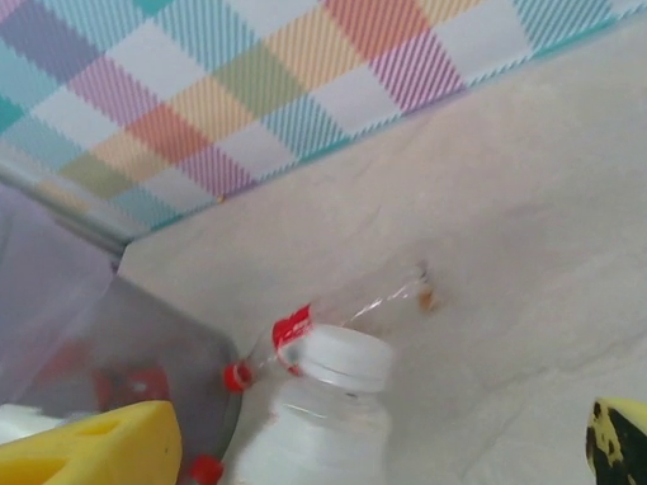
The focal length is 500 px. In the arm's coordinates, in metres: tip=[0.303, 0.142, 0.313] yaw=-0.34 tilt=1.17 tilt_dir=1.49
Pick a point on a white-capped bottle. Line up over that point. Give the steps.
White-capped bottle: at (307, 483)
Going straight down, the gripper lands: below the image
Error right in the image ≈ -0.086 m
Error up in the image ≈ 0.011 m
Image right, in the arm's axes = (cos(yaw), sin(yaw)) = (cos(-0.34), sin(-0.34)) = (0.943, -0.333)
Image up, in the arm's axes = (-sin(yaw), cos(yaw)) = (0.333, 0.943)
Move = error right × image right + error up × image up = -0.086 × (0.943, -0.333) + 0.011 × (0.333, 0.943) = (-0.077, 0.039) m
Target = tip + move = (0.303, 0.142) + (-0.077, 0.039) = (0.226, 0.181) m
Length of the move = √((-0.077)² + 0.039²) = 0.086 m
Lined up to begin with (within 0.02 m)? 0.086 ≥ 0.02, so no
